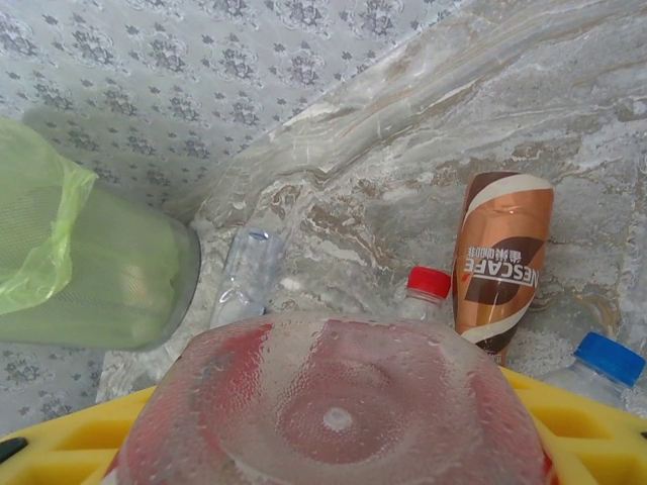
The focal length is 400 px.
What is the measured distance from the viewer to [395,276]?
0.366 meters

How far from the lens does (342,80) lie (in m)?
0.530

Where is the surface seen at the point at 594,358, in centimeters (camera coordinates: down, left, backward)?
(6.4, -15.0, -21.6)

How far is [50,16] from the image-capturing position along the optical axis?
443 millimetres

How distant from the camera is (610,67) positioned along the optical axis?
0.308m

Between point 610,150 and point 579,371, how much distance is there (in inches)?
6.54

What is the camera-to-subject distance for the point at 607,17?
1.060 feet

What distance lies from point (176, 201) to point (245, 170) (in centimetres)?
19.0

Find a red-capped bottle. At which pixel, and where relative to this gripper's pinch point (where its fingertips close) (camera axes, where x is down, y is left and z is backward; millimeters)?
(427, 288), offset (-2, -75, -200)

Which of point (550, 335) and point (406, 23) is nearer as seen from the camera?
point (550, 335)

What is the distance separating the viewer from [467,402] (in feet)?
0.202

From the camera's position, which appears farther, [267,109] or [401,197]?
[267,109]

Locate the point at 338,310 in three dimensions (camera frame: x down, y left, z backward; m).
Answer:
(0.068, -0.013, -0.395)

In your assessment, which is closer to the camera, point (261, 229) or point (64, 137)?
point (261, 229)

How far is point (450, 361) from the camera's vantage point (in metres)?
0.068

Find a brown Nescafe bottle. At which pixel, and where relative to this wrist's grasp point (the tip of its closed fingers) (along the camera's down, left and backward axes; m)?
(502,258), offset (-0.026, -0.114, -0.162)

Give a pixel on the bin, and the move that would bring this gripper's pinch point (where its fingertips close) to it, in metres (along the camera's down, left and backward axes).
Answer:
[92, 273], offset (0.000, 0.268, -0.357)

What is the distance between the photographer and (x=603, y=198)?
0.918 ft

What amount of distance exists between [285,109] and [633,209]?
44.8 centimetres

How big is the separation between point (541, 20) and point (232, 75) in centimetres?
36.4

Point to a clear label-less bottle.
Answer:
[248,267]
